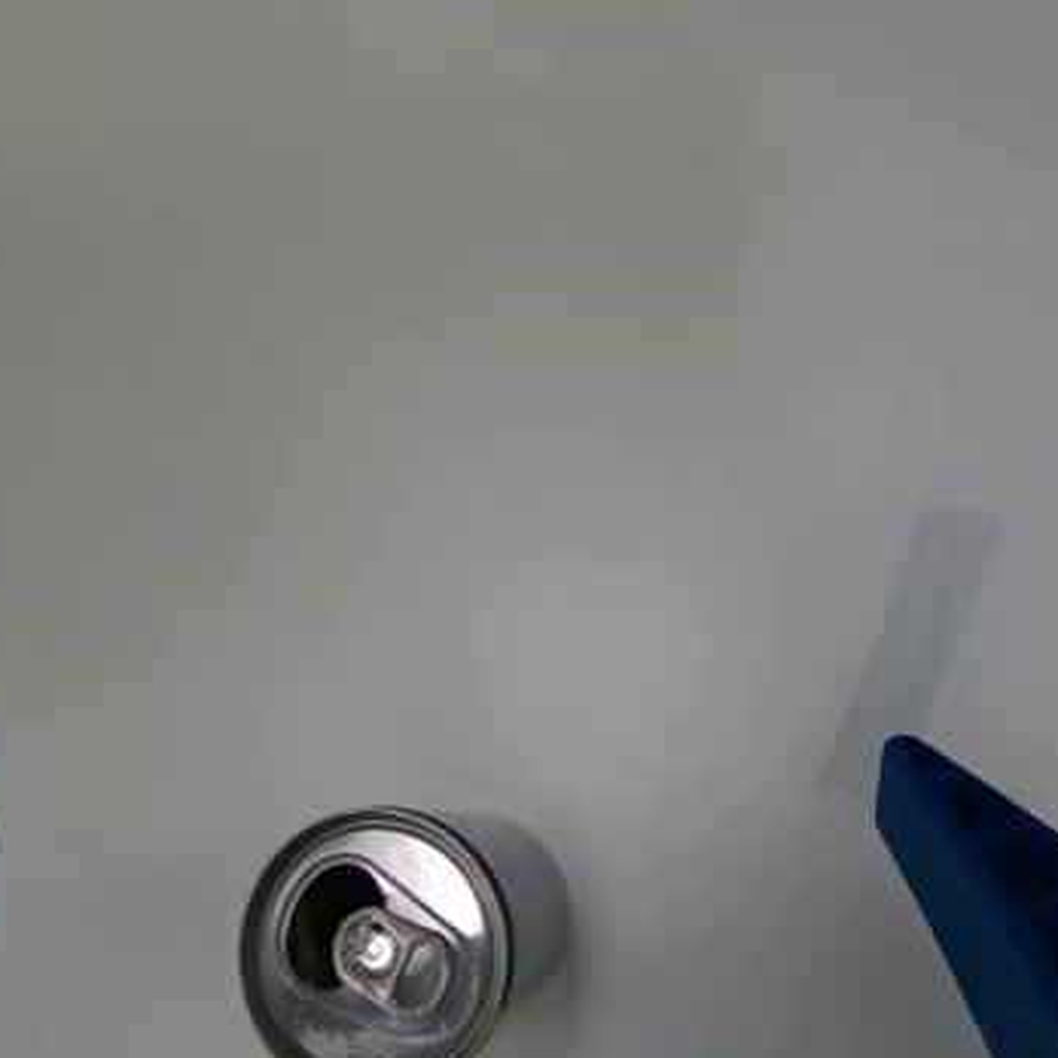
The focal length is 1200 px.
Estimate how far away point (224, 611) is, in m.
0.36
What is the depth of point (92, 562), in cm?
37.8
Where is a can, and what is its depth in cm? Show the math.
Pixel: (370, 949)
Edge pixels: (288, 846), (494, 1027)
Size in the image = sqrt((494 - 288)^2 + (1027 - 846)^2) = 274 px
Actual size: about 5.1 cm
Distance from the camera = focal length * actual size / size in the image = 1200 * 5.1 / 274 = 22.3 cm
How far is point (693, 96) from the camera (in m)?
0.38
